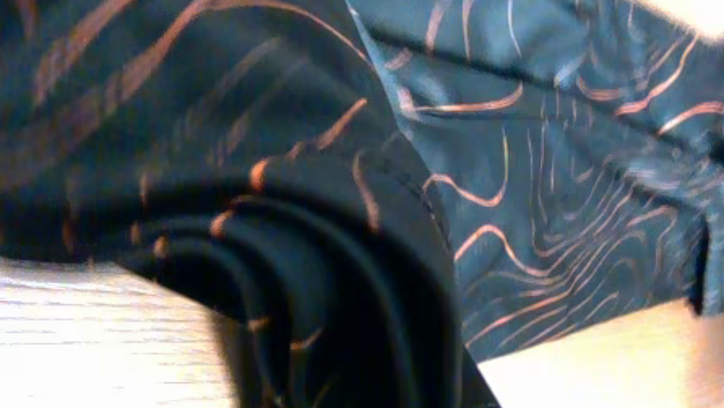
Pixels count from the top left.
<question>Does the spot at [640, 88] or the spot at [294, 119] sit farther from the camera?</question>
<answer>the spot at [640, 88]</answer>
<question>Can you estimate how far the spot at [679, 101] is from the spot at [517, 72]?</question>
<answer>about 15.6 cm</answer>
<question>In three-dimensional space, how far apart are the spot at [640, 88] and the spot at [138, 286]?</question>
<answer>about 26.6 cm</answer>
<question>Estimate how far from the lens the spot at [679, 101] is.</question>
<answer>about 30.0 cm</answer>
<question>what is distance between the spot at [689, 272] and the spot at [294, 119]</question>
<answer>about 34.1 cm</answer>
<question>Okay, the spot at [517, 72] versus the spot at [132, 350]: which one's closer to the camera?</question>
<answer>the spot at [132, 350]</answer>
